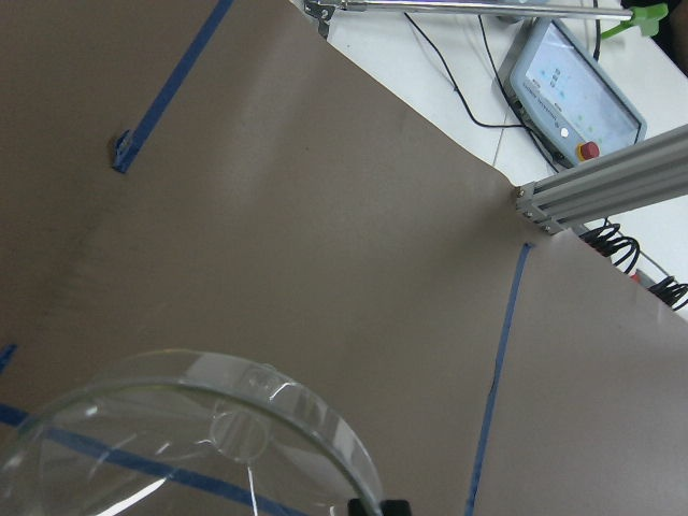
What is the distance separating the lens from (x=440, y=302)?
495mm

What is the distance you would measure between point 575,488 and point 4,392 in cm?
54.1

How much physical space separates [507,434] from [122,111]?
0.460 m

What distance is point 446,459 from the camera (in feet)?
1.513

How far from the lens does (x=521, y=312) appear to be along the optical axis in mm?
550

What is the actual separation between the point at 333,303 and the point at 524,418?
0.822 ft

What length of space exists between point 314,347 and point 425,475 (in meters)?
0.157

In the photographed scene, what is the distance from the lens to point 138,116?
0.380m

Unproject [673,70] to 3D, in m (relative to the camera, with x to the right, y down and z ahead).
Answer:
(0.727, -0.419, 1.094)

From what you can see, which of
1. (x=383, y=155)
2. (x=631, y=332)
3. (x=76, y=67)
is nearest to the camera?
(x=76, y=67)

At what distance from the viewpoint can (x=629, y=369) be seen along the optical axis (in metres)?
0.628

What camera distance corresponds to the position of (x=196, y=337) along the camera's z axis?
0.370 m

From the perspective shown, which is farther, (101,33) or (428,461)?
(428,461)

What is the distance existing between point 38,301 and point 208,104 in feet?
0.649

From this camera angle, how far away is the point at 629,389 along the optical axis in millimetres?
620

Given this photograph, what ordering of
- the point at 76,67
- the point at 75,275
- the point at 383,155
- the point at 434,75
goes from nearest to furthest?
the point at 75,275 → the point at 76,67 → the point at 383,155 → the point at 434,75

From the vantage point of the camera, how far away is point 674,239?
935 millimetres

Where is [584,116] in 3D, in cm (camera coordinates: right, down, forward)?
(39.7, -23.7, 82.4)

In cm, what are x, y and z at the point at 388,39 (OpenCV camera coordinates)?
(6.0, -29.9, 67.4)

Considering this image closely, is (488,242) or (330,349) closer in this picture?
(330,349)

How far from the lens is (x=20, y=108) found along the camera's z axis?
341 millimetres

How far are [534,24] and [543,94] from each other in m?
0.137
